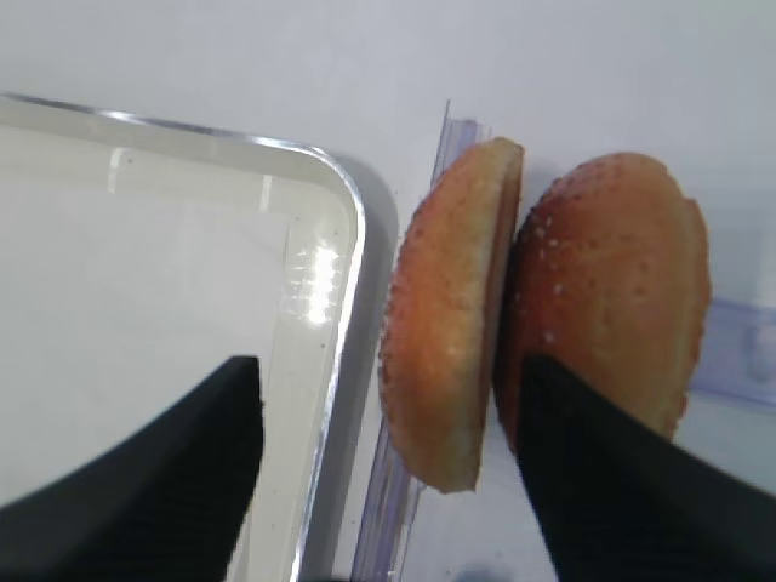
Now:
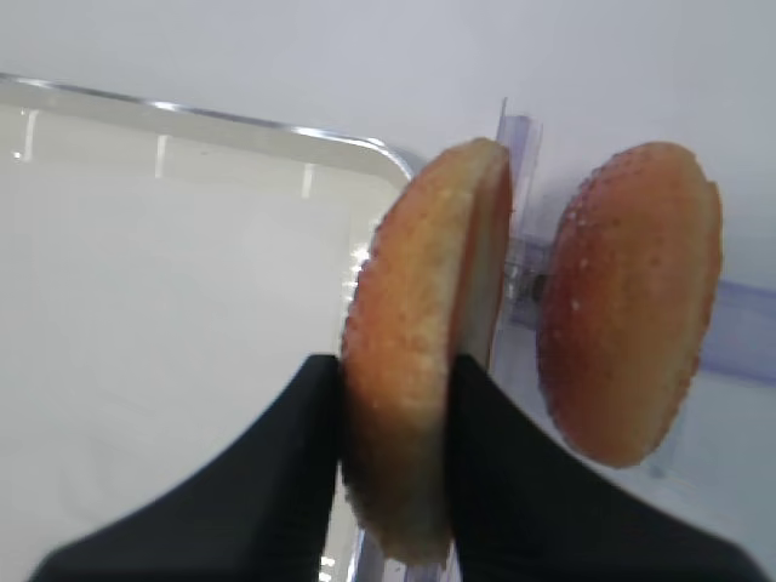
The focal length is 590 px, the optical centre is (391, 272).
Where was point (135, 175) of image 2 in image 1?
[56, 185]
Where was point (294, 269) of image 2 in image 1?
[231, 285]
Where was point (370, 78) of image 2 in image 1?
[310, 80]
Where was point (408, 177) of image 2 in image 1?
[349, 184]
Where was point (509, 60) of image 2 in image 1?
[455, 62]
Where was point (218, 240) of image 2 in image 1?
[149, 255]
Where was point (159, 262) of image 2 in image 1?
[84, 280]
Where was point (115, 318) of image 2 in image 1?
[38, 341]
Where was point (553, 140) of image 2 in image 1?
hidden
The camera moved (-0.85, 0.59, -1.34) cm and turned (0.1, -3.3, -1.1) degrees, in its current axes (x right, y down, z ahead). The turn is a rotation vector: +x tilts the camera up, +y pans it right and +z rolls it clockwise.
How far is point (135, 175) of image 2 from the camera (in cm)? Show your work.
Match in image 1: (56, 185)
Lens distortion: small
With the camera's turn undone = (56, 185) rotated by (-0.1, 3.3, 1.1) degrees = (101, 183)
Shift in x = 101 - 135 = -34 px
Pixels from centre = 101 - 391 = -290 px
Depth = (focal length * move right - pixels from centre * move ahead) / shift = (590 * (-0.85) - (-290) * (-1.34)) / (-34) = (-501.5 - 388.6) / (-34) = -890.1 / (-34) = 26.2 cm
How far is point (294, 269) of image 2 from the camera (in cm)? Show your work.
Match in image 1: (231, 285)
Lens distortion: small
With the camera's turn undone = (231, 285) rotated by (-0.1, 3.3, 1.1) degrees = (267, 283)
Shift in x = 267 - 294 = -27 px
Pixels from centre = 267 - 391 = -124 px
Depth = (focal length * move right - pixels from centre * move ahead) / shift = (590 * (-0.85) - (-124) * (-1.34)) / (-27) = (-501.5 - 166.16) / (-27) = -667.66 / (-27) = 24.7 cm
